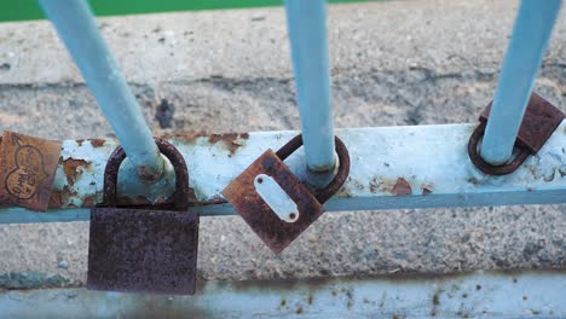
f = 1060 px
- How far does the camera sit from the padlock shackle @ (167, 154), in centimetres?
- 57.4 centimetres.
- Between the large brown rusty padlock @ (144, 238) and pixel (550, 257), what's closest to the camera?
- The large brown rusty padlock @ (144, 238).
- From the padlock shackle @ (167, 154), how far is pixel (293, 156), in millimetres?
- 68 millimetres.
